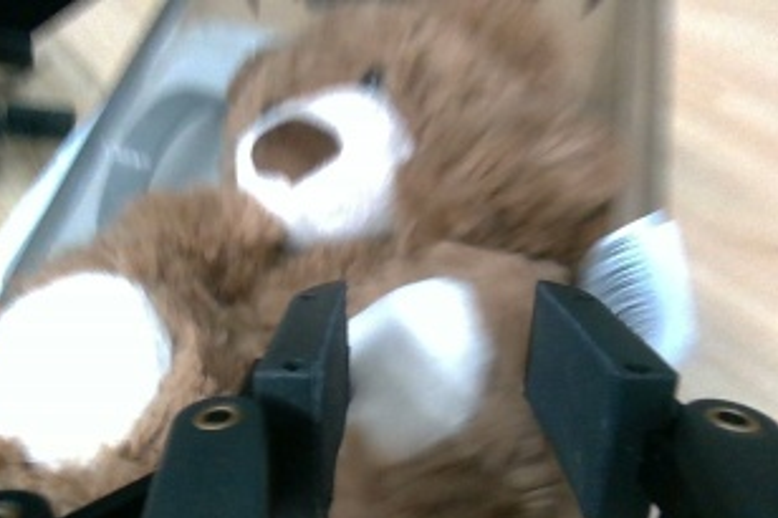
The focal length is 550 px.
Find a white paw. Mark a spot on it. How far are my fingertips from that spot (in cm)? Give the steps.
Where the fingertips would meet: at (429, 334), depth ~ 11.2 cm
White paw: at (79, 349), depth ~ 14.5 cm
Forward = object depth - fingertip depth = 14.5 - 11.2 = 3.3 cm
Right of the fingertips ~ -9.0 cm
Down from the fingertips ~ 0.6 cm
Straight-line distance = sqrt(forward**2 + right**2 + down**2) = sqrt(3.3**2 + (-9.0)**2 + 0.6**2) = 9.6 cm
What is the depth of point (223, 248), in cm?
17.1
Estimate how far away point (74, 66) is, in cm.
40.7
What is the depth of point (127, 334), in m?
0.15
